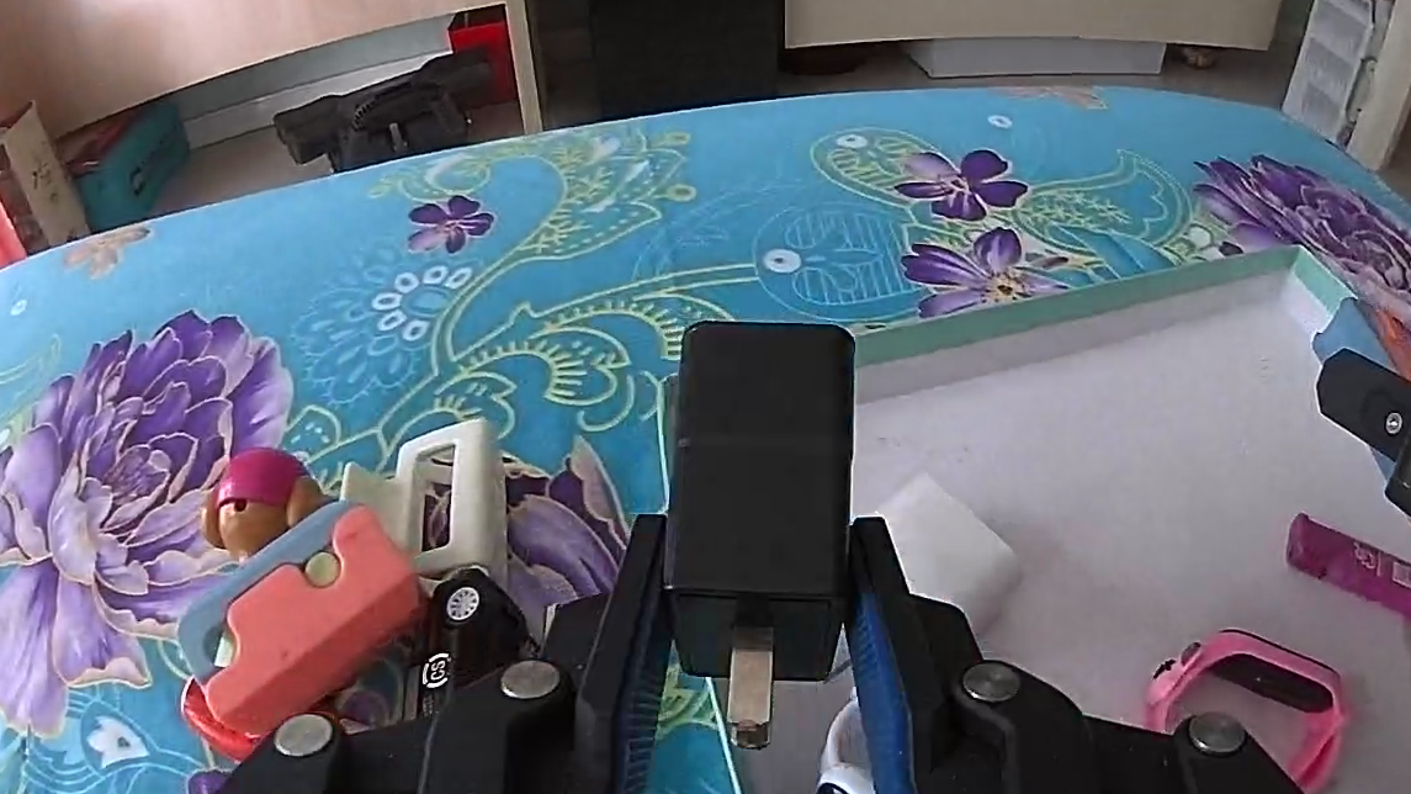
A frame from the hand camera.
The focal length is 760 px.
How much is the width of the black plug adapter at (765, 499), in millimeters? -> 26 mm
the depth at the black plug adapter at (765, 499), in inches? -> 4.2 in
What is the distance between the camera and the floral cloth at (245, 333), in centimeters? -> 28.9 cm
